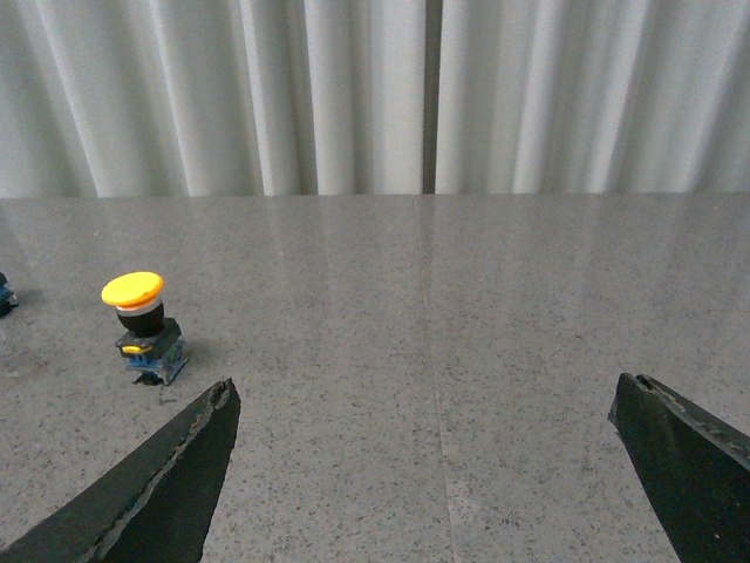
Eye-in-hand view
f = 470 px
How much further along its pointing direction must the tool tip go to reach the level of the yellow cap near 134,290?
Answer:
18.9 centimeters ahead.
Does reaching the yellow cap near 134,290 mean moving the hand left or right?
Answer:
Left, as far as I can tell.
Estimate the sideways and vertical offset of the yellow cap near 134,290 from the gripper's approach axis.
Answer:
It's 16.9 centimeters left and 8.7 centimeters down in the gripper's frame.
